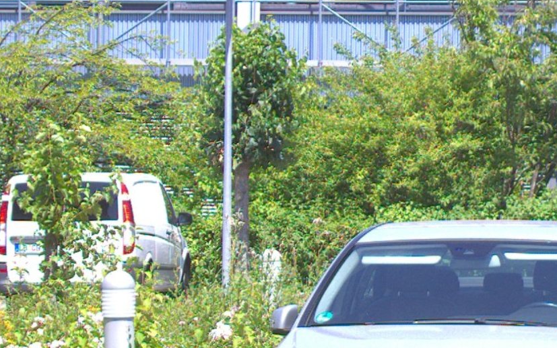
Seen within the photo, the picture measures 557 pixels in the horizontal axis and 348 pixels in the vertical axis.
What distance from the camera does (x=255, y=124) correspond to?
3125 cm

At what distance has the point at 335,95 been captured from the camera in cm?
3711

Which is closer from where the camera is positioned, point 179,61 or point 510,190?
point 510,190

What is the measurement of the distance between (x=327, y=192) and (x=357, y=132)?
1.38 m

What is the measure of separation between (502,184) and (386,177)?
1.80 meters

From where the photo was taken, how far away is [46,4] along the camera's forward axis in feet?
153

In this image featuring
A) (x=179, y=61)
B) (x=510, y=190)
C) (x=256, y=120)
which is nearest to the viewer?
(x=256, y=120)

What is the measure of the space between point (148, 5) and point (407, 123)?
12950mm

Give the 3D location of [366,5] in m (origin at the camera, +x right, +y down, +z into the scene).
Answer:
(1.76, -3.33, 46.02)

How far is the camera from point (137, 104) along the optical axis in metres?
37.8

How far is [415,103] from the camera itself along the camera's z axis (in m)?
34.8

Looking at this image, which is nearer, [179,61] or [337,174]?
[337,174]

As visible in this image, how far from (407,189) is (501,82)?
91.4 inches

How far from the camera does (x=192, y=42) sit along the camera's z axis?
3823 cm

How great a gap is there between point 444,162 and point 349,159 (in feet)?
6.19

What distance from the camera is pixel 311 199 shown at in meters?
36.4

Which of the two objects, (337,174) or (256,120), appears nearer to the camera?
(256,120)

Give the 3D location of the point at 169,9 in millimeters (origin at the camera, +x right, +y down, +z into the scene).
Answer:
(-2197, -3296, 46693)

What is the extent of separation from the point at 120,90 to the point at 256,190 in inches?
299

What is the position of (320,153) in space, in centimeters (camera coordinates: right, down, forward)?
(65, -33, 3603)

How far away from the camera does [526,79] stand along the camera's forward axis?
3448 centimetres

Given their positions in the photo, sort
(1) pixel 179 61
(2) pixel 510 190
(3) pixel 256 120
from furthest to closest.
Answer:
1. (1) pixel 179 61
2. (2) pixel 510 190
3. (3) pixel 256 120

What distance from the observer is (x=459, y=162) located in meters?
34.7
